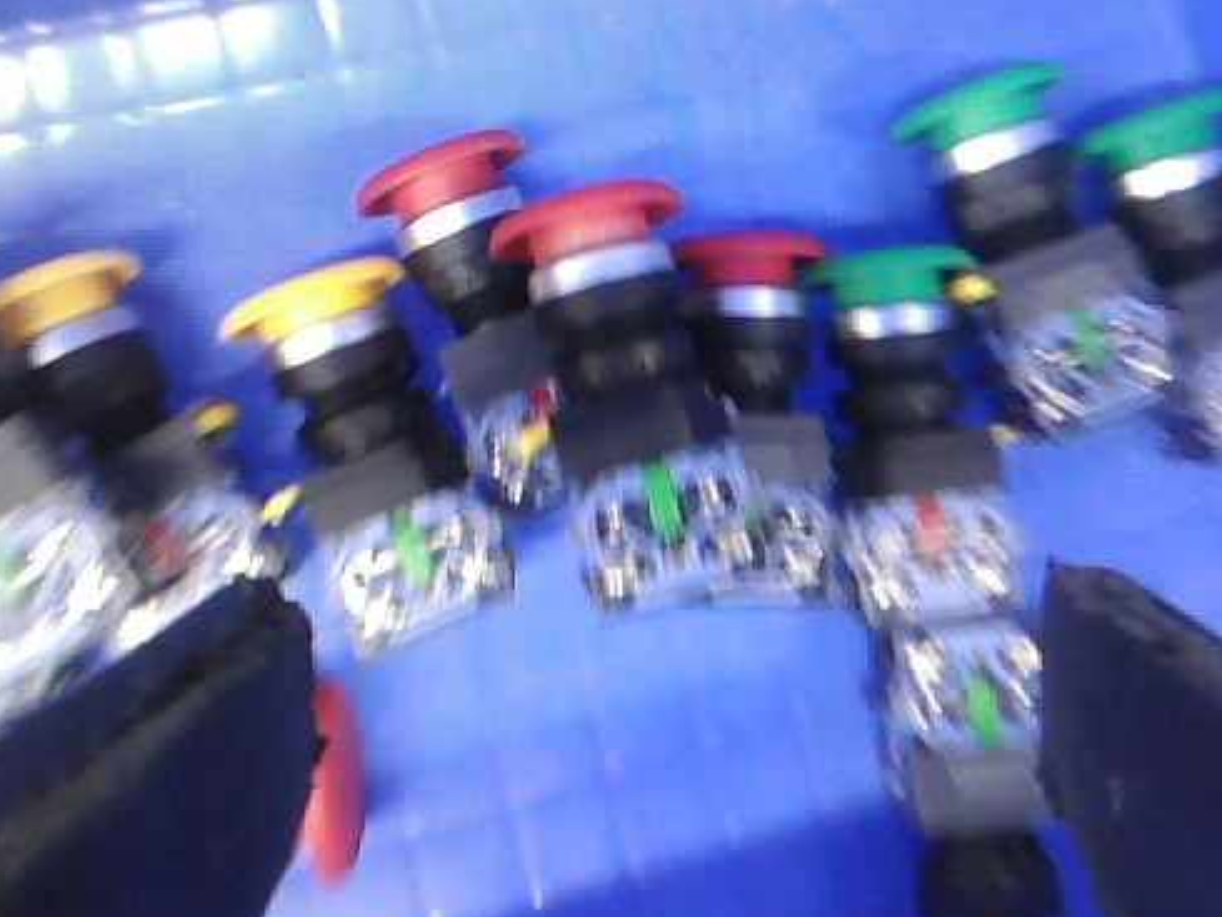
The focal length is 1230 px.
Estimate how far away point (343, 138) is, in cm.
27.4
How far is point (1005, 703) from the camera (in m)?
0.25
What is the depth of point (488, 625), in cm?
27.1
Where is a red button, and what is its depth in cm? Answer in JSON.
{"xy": [456, 168], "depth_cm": 24.8}
